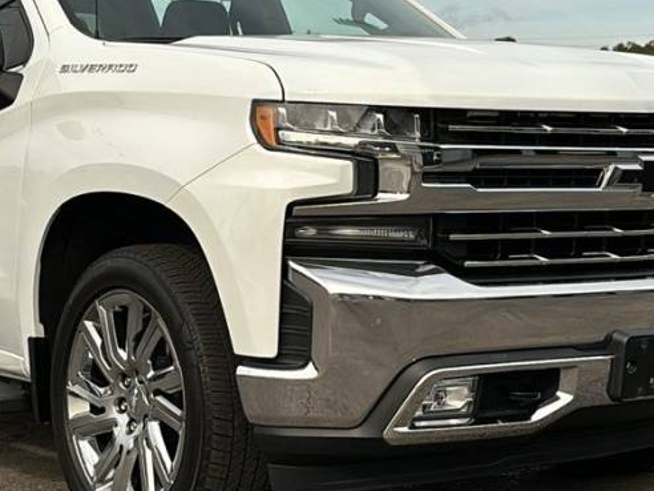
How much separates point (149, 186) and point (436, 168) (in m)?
0.83

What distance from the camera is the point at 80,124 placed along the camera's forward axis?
15.3 ft

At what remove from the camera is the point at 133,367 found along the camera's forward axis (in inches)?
179

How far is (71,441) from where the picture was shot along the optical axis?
188 inches

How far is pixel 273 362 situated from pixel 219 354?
206 millimetres

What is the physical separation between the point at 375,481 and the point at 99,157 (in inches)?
48.5

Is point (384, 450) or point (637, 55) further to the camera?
point (637, 55)

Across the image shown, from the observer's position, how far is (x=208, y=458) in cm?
424

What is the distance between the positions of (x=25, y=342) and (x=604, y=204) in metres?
1.86

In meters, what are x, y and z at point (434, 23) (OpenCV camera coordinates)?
(0.41, -0.85, 6.06)

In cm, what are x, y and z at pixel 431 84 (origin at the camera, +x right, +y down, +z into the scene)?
(27, -42, 409)

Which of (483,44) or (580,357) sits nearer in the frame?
(580,357)

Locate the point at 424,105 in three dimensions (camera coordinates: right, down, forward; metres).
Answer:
(0.25, -0.36, 4.06)

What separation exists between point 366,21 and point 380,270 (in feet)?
6.42

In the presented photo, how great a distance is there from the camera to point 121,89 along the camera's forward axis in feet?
14.9

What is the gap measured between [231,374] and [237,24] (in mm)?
1540

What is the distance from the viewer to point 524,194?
4.17 m

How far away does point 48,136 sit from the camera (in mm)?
4775

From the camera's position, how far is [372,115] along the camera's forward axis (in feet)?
13.3

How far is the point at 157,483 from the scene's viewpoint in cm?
447

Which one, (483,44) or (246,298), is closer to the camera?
(246,298)
